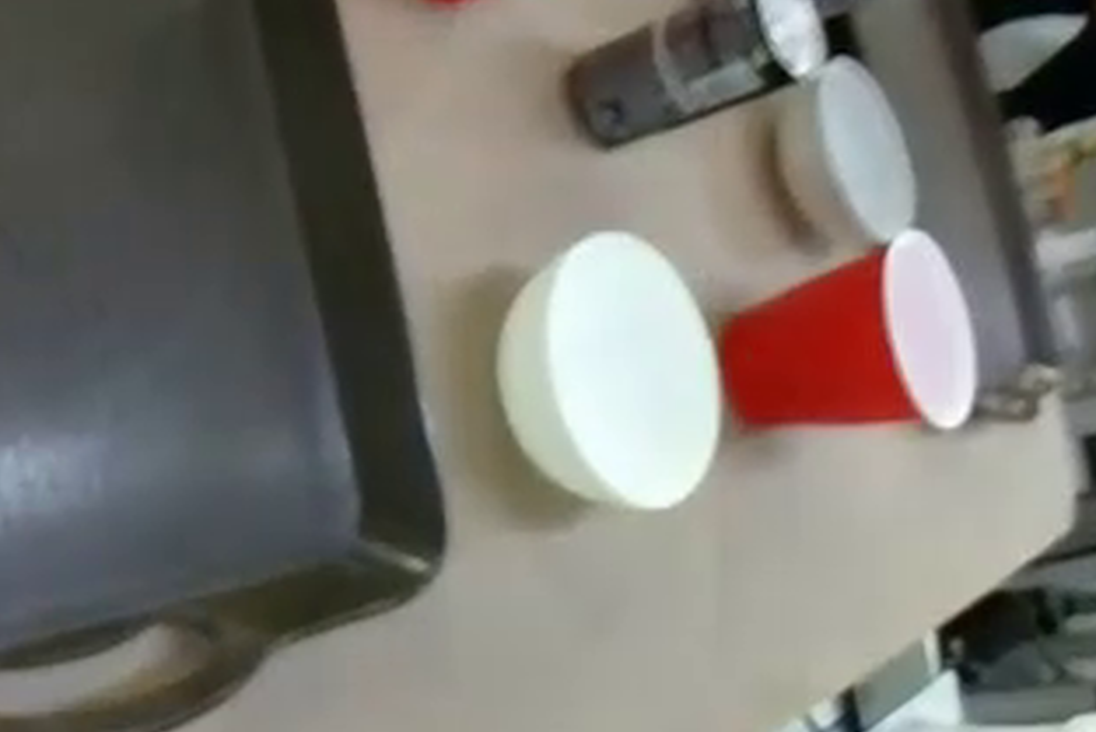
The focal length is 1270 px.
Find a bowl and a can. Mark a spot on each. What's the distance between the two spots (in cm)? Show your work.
Bowl: pixel (611, 390), depth ~ 49.4 cm
Can: pixel (751, 40), depth ~ 50.7 cm
Offset in the image plane ~ 16.7 cm
Depth offset = 50.7 - 49.4 = 1.3 cm
Total distance = sqrt(offset in the image plane**2 + depth offset**2) = sqrt(16.7**2 + 1.3**2) = 16.8 cm
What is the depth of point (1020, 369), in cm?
97.2
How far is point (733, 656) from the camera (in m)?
0.616
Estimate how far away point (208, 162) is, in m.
0.429
